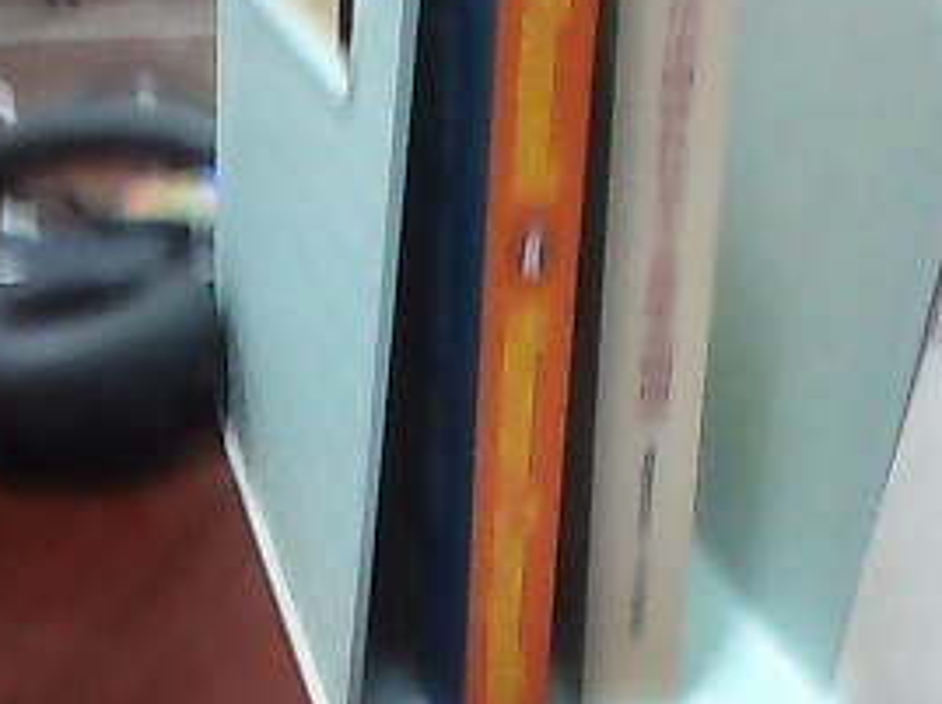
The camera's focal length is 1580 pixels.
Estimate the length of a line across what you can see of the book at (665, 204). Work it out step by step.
True span ≈ 2.3 cm
Edges: (603, 201), (719, 207)
Apparent span = √((719 - 603)² + (207 - 201)²) = 116 px
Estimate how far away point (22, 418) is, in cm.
46.7
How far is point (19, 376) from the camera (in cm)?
45.9
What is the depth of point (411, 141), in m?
0.32
